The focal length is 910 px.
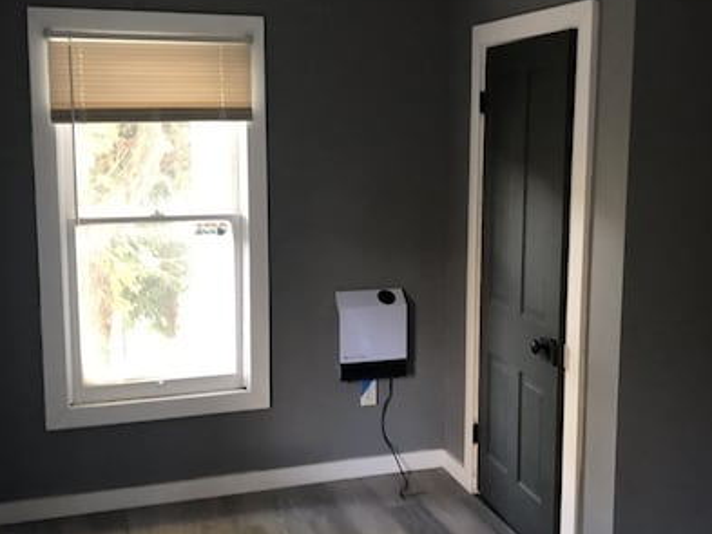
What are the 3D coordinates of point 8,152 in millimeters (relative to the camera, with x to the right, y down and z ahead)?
(-1351, -444, 3581)

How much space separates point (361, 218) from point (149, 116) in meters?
1.02

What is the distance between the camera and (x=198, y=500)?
4.01 meters

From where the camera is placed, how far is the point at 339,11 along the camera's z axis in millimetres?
3938

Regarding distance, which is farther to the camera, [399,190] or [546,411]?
[399,190]

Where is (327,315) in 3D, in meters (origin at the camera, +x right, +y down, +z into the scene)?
(-0.13, 0.22, 4.10)

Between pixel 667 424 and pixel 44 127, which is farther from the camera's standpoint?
pixel 44 127

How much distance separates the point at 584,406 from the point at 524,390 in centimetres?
44

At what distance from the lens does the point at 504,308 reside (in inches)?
145

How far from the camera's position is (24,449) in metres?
3.76

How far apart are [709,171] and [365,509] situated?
6.66 ft

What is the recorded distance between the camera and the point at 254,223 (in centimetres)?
391

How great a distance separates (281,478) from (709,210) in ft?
7.33

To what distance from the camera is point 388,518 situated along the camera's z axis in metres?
3.84

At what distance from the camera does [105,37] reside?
11.9 feet

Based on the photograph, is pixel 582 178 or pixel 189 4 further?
pixel 189 4

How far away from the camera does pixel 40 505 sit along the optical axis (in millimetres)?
3815

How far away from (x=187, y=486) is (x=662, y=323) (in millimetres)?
2179

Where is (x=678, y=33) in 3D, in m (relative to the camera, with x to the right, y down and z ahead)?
(1.02, -0.74, 2.83)

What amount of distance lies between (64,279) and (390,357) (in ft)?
4.81

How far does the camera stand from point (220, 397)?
398 cm
